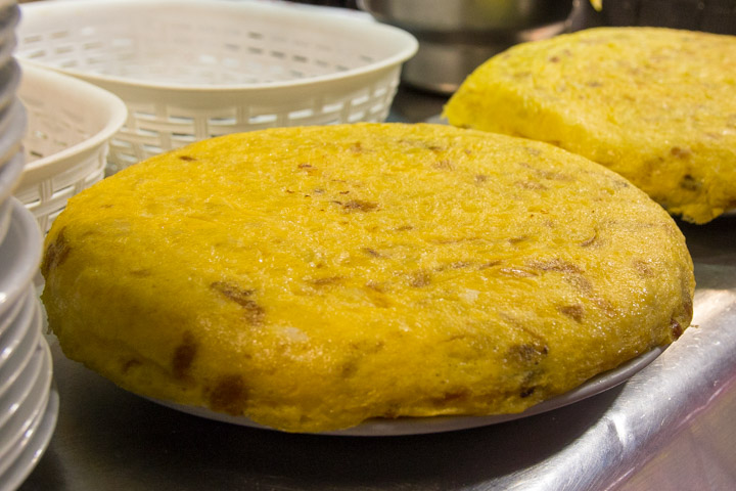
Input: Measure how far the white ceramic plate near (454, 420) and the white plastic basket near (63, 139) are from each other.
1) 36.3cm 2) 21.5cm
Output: 1) 36.3cm
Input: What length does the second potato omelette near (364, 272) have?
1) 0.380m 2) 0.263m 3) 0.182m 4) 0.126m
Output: 2) 0.263m
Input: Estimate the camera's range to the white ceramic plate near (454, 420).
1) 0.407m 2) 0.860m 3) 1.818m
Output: 1) 0.407m
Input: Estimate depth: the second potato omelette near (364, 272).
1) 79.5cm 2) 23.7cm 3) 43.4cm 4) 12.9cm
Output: 3) 43.4cm
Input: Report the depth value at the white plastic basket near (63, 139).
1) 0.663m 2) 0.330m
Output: 1) 0.663m
